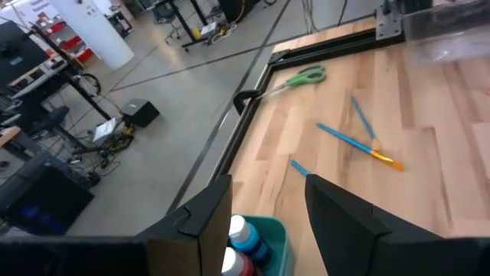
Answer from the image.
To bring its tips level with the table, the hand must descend 261 mm.
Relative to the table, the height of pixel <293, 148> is 0 mm.
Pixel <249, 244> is 73 mm above the table.
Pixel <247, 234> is 84 mm above the table.
